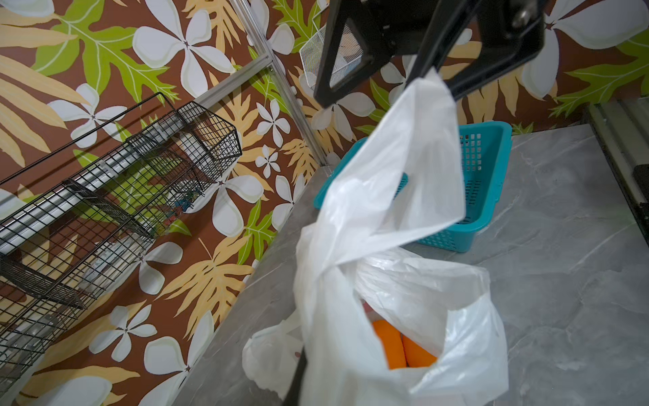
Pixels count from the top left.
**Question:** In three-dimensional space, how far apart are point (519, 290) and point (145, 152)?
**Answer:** Best guess: 684mm.

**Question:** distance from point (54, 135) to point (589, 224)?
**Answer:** About 861mm, straight-line.

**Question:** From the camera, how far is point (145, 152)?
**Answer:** The depth is 450mm.

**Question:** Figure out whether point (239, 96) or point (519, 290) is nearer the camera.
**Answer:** Point (519, 290) is closest.

